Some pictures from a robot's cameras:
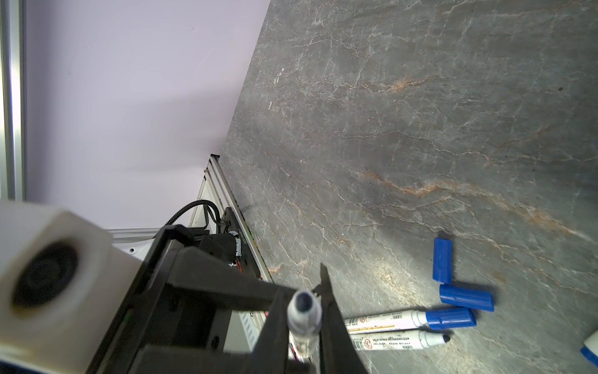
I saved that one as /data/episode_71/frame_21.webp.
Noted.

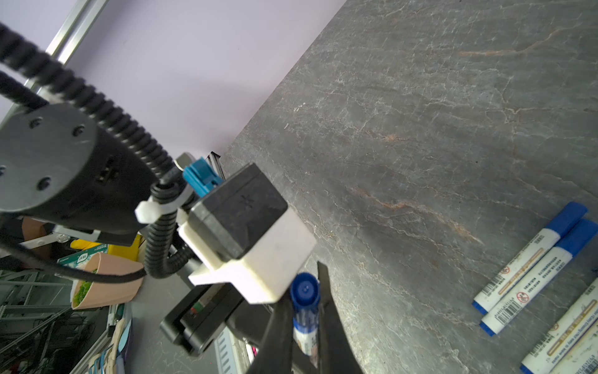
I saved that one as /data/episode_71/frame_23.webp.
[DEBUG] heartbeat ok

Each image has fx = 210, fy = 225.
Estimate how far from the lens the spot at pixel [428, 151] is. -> Approx. 313mm.
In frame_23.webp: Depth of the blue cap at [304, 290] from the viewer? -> Approx. 85mm.
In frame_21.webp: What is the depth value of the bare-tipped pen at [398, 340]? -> Approx. 200mm.
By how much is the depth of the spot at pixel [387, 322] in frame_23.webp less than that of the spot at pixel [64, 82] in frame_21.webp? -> 160mm.
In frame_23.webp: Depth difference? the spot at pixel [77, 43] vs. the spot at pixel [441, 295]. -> Approx. 180mm.
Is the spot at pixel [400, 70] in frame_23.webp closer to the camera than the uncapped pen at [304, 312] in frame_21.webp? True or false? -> False.
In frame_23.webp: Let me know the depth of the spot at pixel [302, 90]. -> Approx. 557mm.
